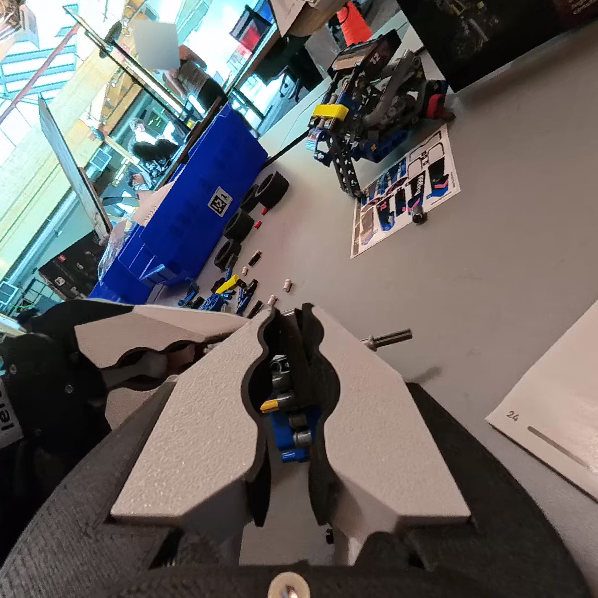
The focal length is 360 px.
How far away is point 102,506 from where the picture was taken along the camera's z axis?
5.9 centimetres

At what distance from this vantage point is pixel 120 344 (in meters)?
0.178

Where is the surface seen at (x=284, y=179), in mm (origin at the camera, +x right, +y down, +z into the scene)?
(-20, -146, 480)

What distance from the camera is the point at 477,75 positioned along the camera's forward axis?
265 mm

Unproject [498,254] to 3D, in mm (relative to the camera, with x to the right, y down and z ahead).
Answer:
(90, -18, 169)

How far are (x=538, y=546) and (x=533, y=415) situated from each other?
69 mm

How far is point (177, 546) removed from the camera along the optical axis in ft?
0.181

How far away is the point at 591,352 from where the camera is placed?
0.115m

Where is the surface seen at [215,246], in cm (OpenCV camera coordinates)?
(-14.2, -8.1, 61.0)

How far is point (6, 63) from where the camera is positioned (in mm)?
4895

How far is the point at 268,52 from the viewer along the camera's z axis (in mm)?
2088

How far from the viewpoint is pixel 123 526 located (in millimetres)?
56

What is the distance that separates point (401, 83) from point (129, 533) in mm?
306

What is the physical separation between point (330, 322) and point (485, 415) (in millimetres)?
67

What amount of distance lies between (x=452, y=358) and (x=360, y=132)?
0.683ft

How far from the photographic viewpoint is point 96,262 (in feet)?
5.434

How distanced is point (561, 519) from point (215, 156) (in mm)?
627
